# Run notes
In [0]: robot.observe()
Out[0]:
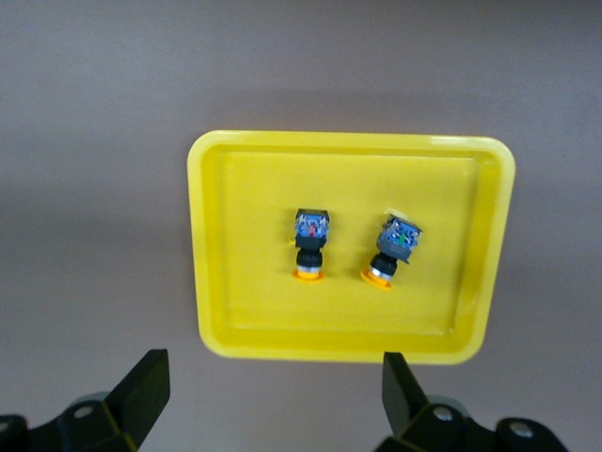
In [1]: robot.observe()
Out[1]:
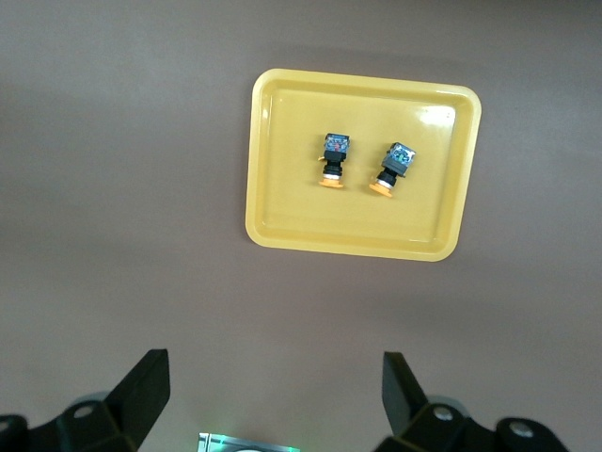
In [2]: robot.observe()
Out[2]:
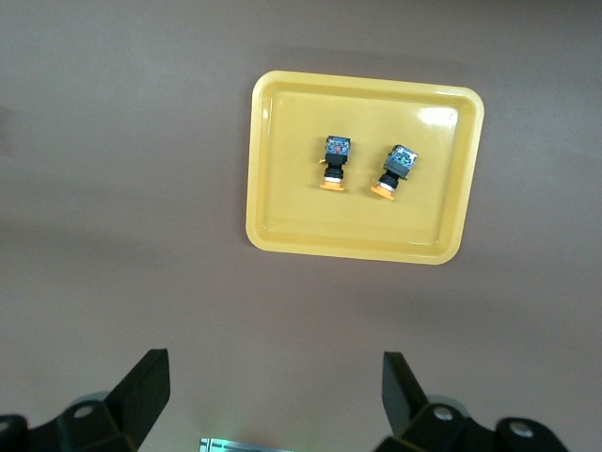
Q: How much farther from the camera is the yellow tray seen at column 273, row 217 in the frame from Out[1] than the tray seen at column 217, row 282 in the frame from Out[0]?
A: 16.4 cm
